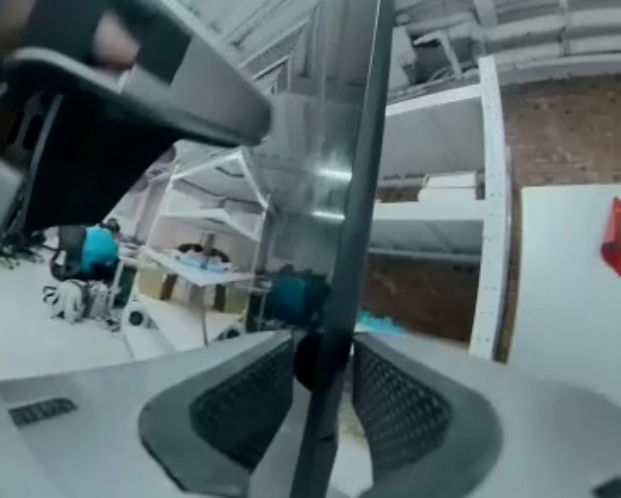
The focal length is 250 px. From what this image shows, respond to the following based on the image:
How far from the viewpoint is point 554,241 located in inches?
19.83

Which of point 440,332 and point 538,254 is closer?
point 538,254

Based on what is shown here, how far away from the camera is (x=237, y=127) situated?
0.099 meters

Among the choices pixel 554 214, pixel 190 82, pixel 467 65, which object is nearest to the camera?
pixel 190 82

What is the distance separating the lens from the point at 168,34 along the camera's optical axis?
6.1cm

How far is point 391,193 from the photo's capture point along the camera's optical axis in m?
1.493

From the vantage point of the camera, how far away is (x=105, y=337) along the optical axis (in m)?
2.082

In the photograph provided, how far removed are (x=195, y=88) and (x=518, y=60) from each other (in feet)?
5.329

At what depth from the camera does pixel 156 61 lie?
6.3cm

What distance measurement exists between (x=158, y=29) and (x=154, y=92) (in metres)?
0.021

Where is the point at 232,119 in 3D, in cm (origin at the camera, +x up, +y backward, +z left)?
(5.3, -9.6, 3.3)

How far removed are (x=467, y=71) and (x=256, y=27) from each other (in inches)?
61.62

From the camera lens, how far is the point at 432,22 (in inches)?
39.22

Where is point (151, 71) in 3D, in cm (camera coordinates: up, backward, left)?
(5.5, -6.3, 5.2)

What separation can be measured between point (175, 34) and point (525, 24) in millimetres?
1555

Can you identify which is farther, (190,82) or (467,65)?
(467,65)

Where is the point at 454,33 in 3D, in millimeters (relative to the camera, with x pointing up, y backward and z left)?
(1110, -939, -755)

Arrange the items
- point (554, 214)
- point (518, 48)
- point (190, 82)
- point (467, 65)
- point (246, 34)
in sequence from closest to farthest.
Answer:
point (190, 82) → point (554, 214) → point (518, 48) → point (467, 65) → point (246, 34)

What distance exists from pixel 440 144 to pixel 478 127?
0.643 ft

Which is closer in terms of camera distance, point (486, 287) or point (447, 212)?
point (486, 287)

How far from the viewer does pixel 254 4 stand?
1.311 meters

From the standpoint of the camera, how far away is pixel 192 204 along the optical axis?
242.3 cm

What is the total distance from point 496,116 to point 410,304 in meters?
0.982
